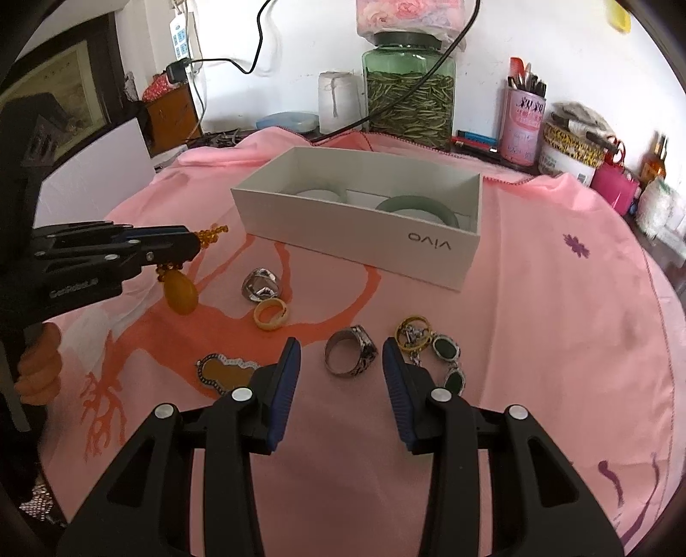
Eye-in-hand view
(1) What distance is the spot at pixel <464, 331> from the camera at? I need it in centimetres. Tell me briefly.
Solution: The camera is separated from the spot at pixel <464, 331> by 14.1 cm.
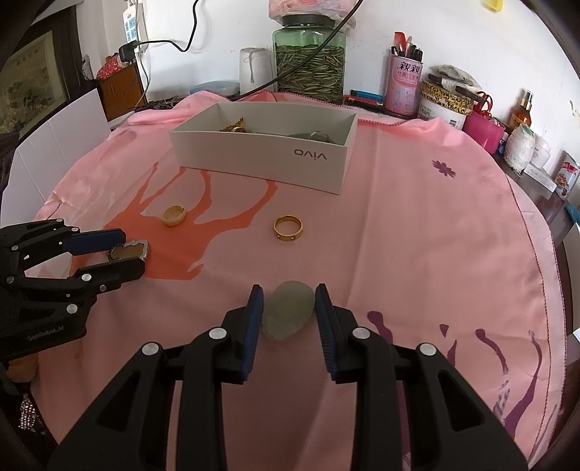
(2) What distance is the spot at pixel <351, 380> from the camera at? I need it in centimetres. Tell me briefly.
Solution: The camera is separated from the spot at pixel <351, 380> by 6.2 cm.
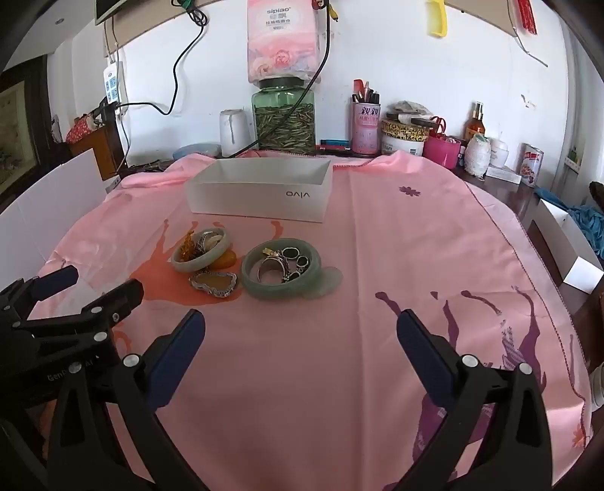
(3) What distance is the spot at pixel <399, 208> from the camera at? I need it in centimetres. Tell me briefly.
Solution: The camera is separated from the spot at pixel <399, 208> by 28.3 cm.
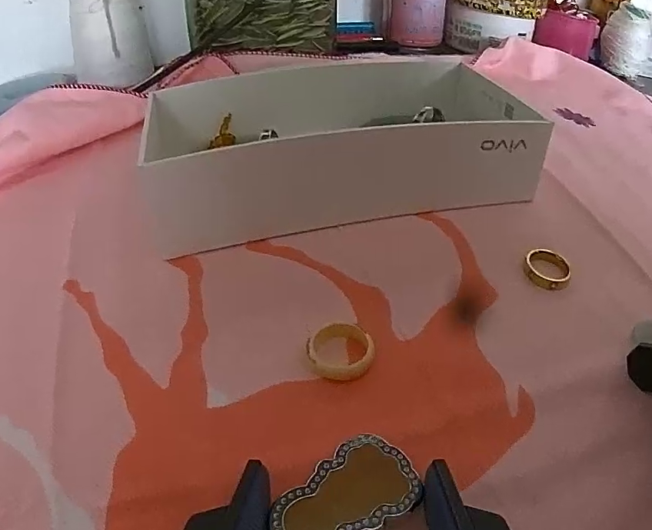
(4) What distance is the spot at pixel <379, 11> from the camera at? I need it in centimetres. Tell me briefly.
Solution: The camera is separated from the spot at pixel <379, 11> by 46.8 cm.
